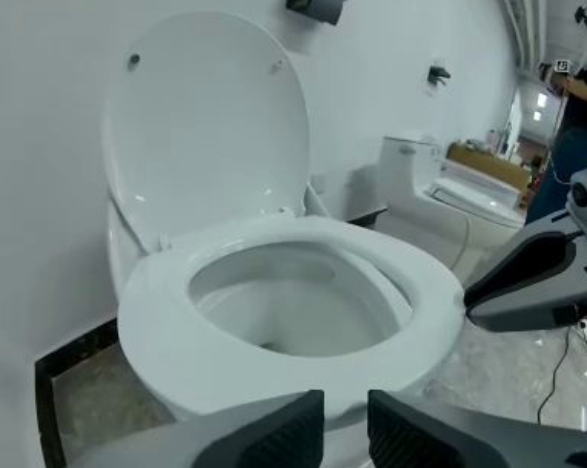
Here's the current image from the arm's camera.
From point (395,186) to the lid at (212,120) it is 90.9 cm.
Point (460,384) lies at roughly 52.6 cm from the camera.
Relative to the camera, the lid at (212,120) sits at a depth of 41.5 cm.
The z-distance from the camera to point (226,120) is 42.7 cm.
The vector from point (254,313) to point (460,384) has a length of 69.6 cm.
